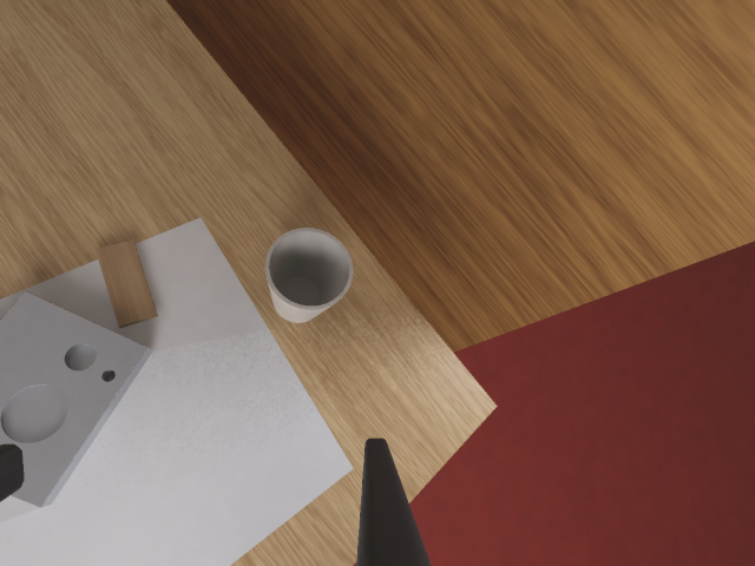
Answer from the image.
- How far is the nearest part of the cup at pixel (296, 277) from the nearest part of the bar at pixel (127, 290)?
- Approx. 10 centimetres
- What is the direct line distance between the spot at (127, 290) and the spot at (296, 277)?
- Approx. 14 centimetres
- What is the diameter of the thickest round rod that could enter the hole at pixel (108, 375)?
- Approx. 1 centimetre
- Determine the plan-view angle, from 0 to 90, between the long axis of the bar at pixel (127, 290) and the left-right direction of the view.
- Approx. 66 deg
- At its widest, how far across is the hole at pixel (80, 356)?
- Approx. 2 centimetres
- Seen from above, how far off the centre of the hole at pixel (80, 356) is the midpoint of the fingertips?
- Approx. 13 centimetres
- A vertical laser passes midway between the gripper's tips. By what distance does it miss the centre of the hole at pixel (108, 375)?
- Approx. 10 centimetres
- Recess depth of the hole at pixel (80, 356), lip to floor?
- Approx. 1 centimetre
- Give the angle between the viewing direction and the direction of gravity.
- Approx. 25 deg
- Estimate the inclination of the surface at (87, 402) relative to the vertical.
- Approx. 90 deg
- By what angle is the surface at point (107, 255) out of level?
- Approx. 0 deg
